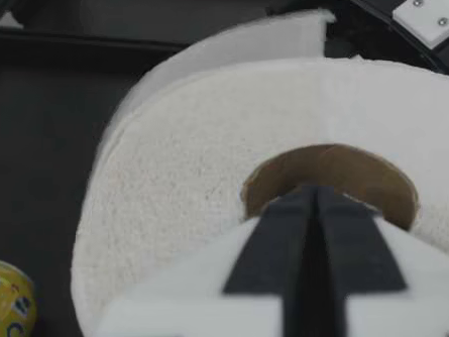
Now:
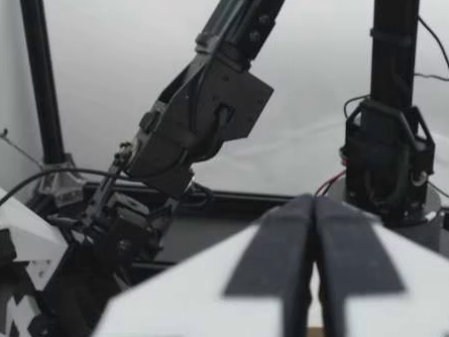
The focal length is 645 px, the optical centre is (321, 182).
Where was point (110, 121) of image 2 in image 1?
out of view
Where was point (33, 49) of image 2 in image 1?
out of view
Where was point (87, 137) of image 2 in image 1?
out of view
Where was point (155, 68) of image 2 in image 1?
out of view
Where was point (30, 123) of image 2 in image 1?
out of view
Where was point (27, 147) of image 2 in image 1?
out of view
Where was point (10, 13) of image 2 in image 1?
out of view
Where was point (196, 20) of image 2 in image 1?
out of view
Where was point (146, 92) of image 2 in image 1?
out of view
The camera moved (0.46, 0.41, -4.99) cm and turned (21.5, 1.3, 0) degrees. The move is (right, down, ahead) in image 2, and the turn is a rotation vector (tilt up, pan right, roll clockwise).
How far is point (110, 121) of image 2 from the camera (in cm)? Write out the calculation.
In image 1: out of view, so can't triangulate
Depth by eye ~ 83.0 cm
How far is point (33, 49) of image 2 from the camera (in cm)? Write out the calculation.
In image 1: out of view, so can't triangulate
Depth by eye ~ 75.2 cm
